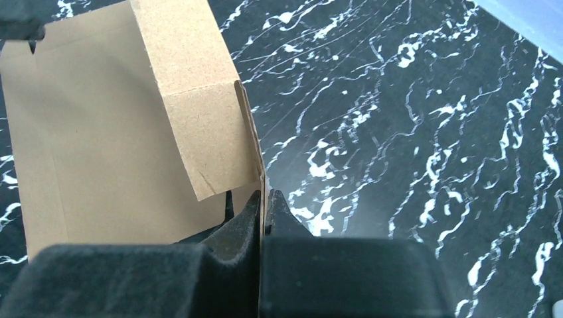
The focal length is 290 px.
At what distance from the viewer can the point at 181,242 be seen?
0.236 metres

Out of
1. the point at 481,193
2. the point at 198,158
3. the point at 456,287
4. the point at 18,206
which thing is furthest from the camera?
the point at 481,193

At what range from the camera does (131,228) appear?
0.769ft

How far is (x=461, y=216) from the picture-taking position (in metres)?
0.298

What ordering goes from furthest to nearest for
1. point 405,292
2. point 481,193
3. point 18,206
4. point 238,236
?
point 481,193
point 18,206
point 238,236
point 405,292

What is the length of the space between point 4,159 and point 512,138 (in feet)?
1.735

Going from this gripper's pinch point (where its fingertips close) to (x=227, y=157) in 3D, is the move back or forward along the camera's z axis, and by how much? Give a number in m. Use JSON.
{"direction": "back", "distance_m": 0.039}

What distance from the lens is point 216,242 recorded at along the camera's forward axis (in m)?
0.079

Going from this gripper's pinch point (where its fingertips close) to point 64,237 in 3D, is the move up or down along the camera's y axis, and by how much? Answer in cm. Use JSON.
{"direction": "down", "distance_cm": 4.2}

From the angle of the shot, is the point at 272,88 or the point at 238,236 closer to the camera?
the point at 238,236

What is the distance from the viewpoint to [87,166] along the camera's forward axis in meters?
0.244

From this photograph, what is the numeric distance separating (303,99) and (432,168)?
161mm

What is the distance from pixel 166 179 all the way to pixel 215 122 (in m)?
0.162

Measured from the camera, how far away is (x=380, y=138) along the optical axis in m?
0.314

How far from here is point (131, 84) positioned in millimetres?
273

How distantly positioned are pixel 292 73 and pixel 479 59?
268 mm

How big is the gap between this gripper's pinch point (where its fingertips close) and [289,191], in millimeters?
127

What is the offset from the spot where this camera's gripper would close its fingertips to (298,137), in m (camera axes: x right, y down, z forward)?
(0.025, -0.043, 0.148)

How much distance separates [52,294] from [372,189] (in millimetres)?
286

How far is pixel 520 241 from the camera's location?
300 millimetres

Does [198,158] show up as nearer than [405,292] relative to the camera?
No

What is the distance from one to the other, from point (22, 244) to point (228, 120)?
0.752 ft

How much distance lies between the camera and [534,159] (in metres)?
0.342

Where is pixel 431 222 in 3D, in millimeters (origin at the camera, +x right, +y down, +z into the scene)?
(151, 62, 290)

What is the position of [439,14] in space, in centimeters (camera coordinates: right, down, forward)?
(22.5, -21.2, 40.7)

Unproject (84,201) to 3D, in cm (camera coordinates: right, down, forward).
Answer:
(-16.3, 3.2, 23.5)

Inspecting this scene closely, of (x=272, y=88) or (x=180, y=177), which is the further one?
(x=272, y=88)
